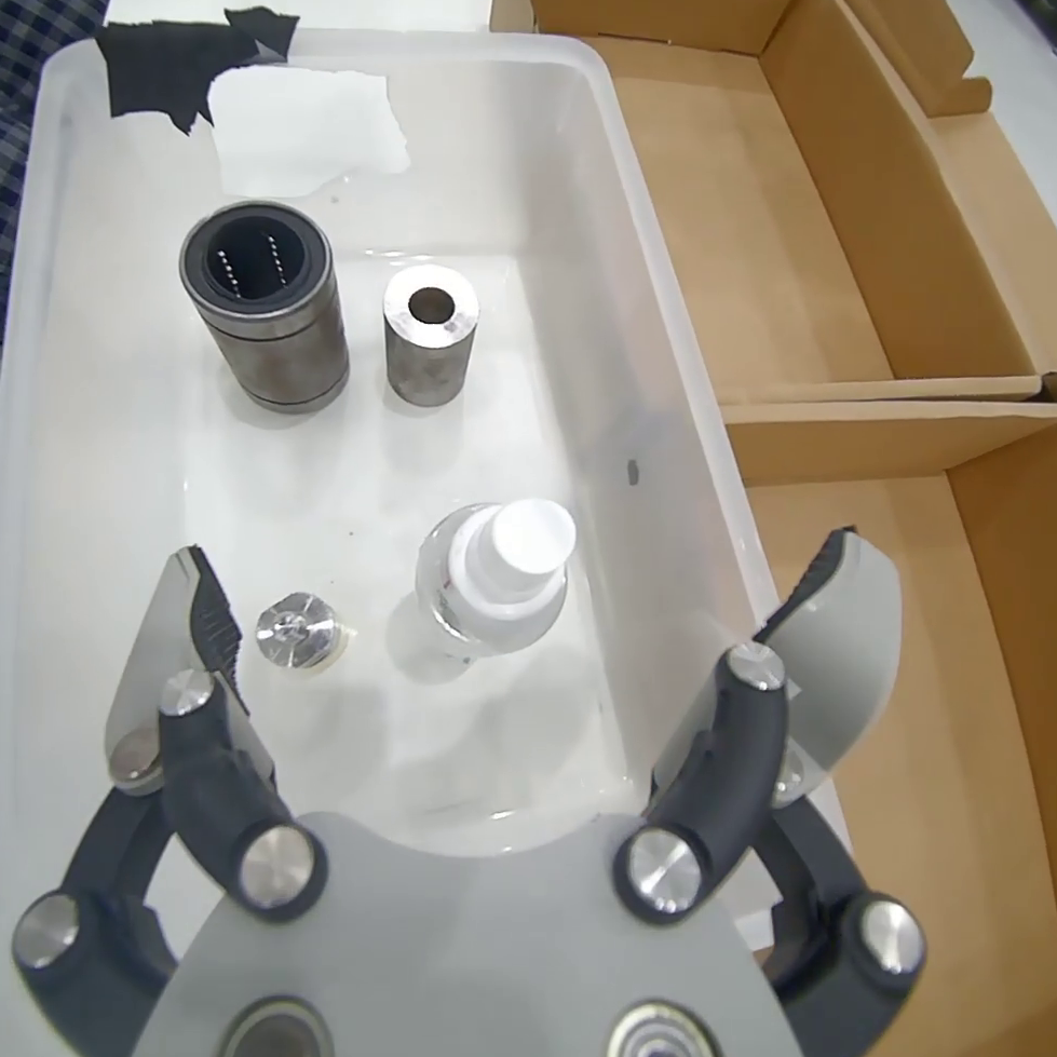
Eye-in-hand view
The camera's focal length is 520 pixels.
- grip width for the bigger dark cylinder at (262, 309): 4.9 centimeters
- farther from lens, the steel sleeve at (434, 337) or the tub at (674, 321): the steel sleeve
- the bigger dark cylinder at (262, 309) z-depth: 17.0 centimeters
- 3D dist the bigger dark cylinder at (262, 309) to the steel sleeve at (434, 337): 6.1 centimeters
